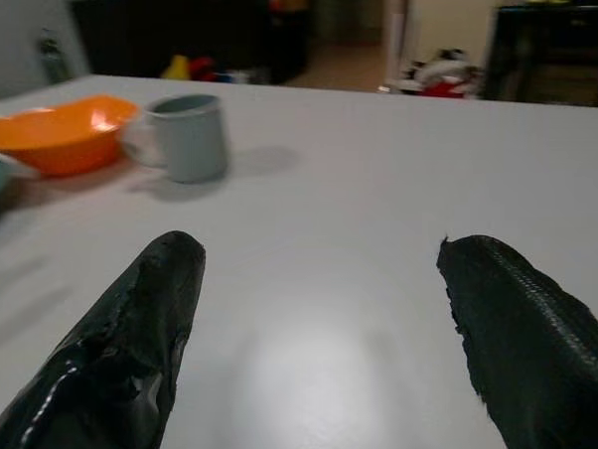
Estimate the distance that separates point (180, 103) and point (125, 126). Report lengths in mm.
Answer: 81 mm.
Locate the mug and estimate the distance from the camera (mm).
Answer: (187, 137), 406 mm
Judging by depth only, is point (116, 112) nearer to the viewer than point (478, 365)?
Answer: Nope.
